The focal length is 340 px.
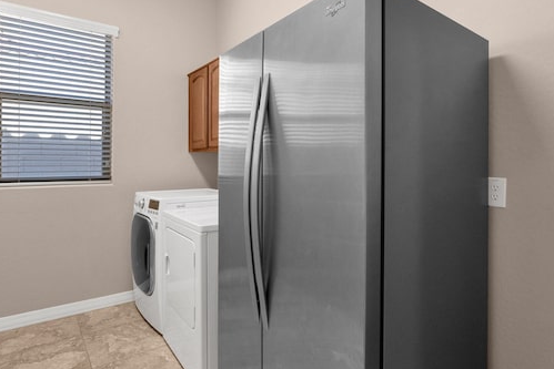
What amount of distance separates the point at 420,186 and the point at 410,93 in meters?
0.29

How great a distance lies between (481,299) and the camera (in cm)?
132

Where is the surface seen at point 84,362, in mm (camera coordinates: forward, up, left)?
(2227, -1099, 1173)

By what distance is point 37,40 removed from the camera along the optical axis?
8.96 ft

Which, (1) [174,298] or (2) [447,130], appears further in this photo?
(1) [174,298]

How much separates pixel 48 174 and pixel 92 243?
656mm

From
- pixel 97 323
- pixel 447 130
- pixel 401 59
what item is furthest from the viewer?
pixel 97 323

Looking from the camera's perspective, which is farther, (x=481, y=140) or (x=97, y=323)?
(x=97, y=323)

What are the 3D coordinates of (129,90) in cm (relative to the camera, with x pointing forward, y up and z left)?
(308, 84, 129)

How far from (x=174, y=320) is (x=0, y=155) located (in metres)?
1.82

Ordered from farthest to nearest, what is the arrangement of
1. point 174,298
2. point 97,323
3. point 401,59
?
point 97,323
point 174,298
point 401,59

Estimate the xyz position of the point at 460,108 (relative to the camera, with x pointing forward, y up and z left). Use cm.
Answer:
(119, 28, -68)

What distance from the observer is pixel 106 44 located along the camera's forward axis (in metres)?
2.97

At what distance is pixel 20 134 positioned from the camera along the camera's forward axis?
272 cm

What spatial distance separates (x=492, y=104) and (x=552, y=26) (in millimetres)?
329

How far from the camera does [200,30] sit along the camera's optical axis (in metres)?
3.44

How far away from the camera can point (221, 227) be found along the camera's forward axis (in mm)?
1636

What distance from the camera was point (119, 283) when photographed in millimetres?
3136

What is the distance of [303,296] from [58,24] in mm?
2944

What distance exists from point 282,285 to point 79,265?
241 cm

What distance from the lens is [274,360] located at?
4.26 ft

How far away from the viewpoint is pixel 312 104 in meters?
1.06

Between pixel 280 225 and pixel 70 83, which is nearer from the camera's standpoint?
pixel 280 225
